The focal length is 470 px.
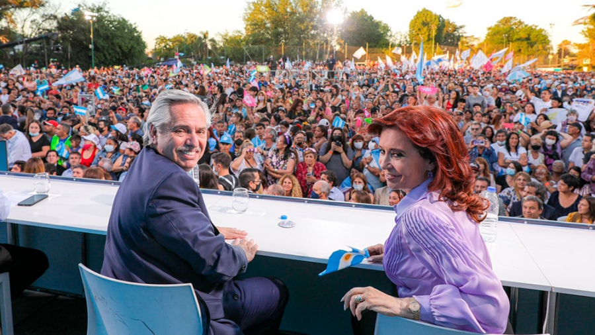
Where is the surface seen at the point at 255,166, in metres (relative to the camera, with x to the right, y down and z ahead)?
(-0.58, -0.01, 6.43)

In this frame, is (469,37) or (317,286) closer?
(317,286)

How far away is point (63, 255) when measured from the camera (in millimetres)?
3529

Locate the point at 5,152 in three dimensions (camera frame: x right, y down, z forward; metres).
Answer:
(-2.29, -0.12, 3.65)

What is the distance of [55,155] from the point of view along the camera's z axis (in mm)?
6680

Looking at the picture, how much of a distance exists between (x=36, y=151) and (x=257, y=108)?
546 cm

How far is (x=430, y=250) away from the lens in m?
1.34

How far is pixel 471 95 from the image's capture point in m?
11.8

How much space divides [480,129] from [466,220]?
6930mm

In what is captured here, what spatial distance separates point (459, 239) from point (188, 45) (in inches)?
1898

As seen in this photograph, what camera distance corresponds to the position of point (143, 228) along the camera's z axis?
1.61 m

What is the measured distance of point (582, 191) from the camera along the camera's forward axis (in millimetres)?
5391

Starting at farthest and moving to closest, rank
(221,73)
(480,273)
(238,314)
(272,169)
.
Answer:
(221,73) > (272,169) > (238,314) > (480,273)

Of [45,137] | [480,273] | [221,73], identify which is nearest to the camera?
[480,273]

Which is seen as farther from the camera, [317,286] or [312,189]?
[312,189]

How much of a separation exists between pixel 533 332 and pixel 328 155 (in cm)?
428

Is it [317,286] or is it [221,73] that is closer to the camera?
[317,286]

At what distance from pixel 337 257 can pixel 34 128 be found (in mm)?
7411

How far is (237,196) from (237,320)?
942 millimetres

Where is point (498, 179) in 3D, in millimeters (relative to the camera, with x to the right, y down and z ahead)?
(2735, 167, 6355)

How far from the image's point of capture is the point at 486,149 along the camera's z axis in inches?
275

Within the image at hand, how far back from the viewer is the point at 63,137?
7973 mm

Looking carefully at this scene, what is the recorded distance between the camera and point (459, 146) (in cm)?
151
